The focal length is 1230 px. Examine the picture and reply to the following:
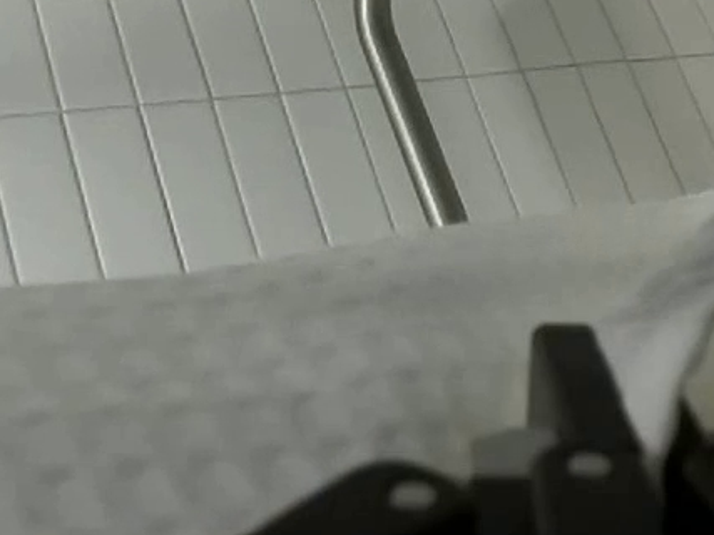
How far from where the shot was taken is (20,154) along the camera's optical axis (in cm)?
107.0

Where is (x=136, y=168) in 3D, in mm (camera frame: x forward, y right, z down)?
(1104, -198, -89)

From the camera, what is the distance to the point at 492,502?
127 millimetres

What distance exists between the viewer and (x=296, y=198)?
115.3cm

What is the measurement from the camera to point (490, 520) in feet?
0.408

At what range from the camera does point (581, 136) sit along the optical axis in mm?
1314

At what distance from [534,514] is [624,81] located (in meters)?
1.305

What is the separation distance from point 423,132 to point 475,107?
5.68 inches

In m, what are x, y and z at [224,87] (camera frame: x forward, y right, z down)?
(1.172, -0.125, -0.171)

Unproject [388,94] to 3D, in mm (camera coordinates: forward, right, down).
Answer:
(1166, 30, -165)

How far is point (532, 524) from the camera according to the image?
0.118 metres

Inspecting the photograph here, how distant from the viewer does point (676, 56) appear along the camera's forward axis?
55.97 inches

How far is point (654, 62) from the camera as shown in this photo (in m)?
1.402

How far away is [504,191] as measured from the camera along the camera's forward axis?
1244 millimetres
